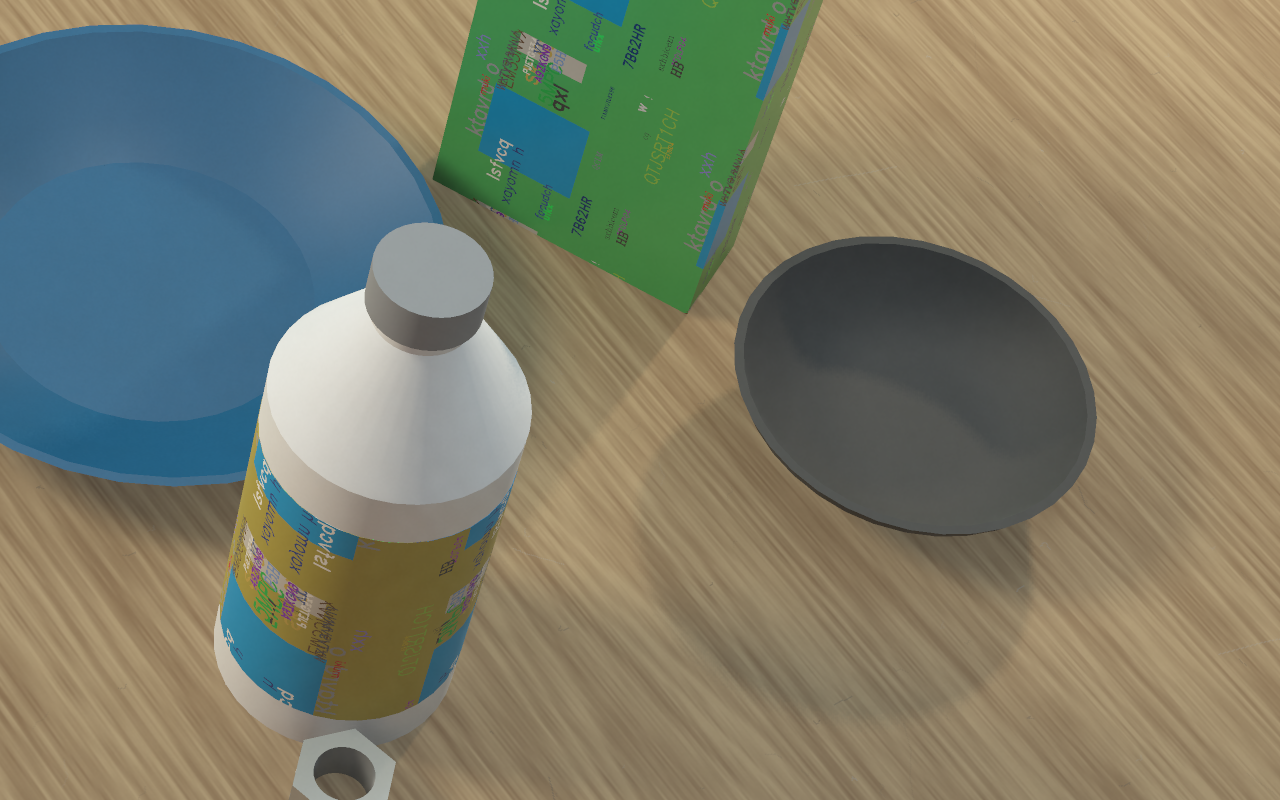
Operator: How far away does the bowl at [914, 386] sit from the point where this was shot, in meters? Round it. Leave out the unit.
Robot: 1.06
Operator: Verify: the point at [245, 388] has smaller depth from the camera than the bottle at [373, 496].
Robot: No
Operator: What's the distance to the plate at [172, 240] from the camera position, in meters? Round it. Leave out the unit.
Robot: 1.03
